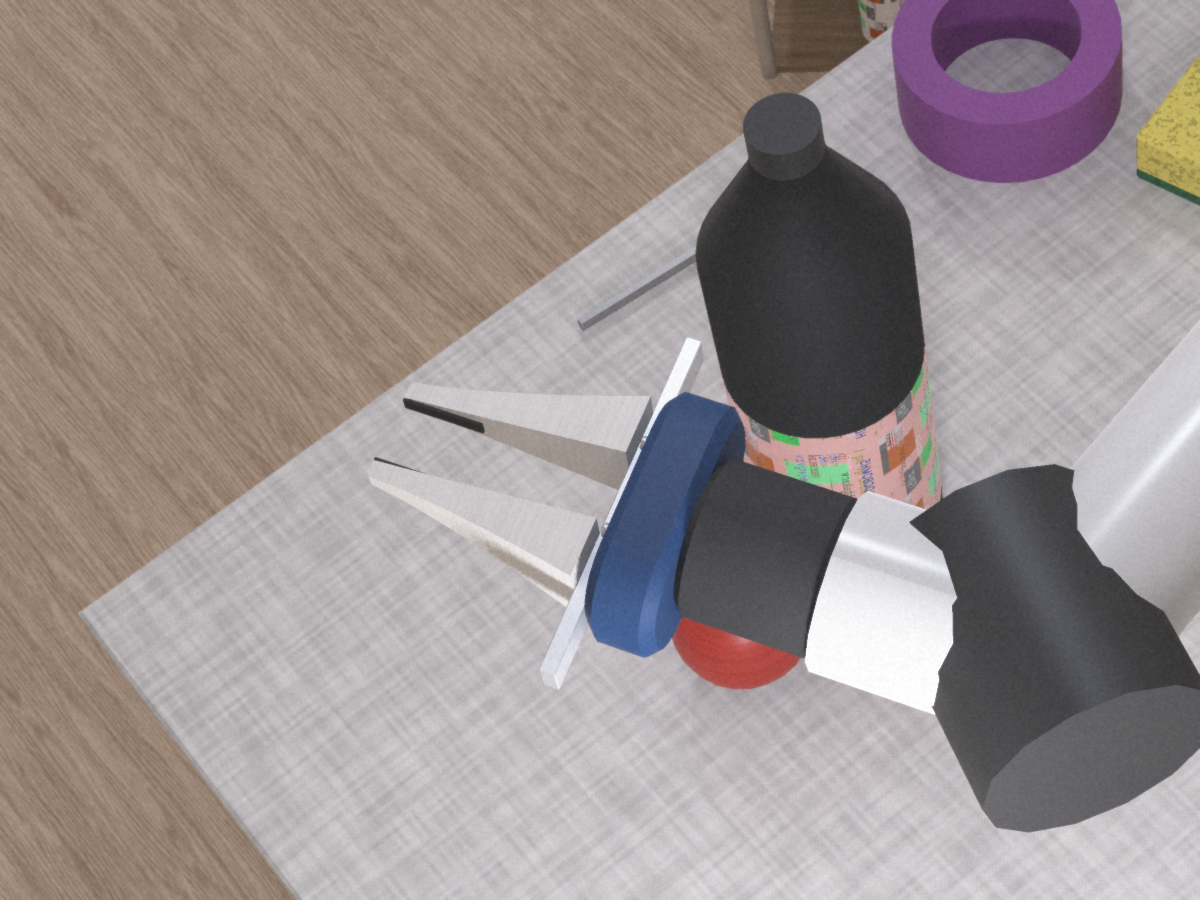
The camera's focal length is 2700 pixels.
[request] quick check: pixel (906, 460) or pixel (2, 713) closer to cam?
[reply] Pixel (906, 460).
[request] Can you estimate how far the bottle at (819, 313) is from pixel (955, 28)?
[reply] Roughly 0.40 m.
[request] What's nearer the camera in this picture, the bottle at (819, 313) or pixel (145, 274)?
[reply] The bottle at (819, 313).
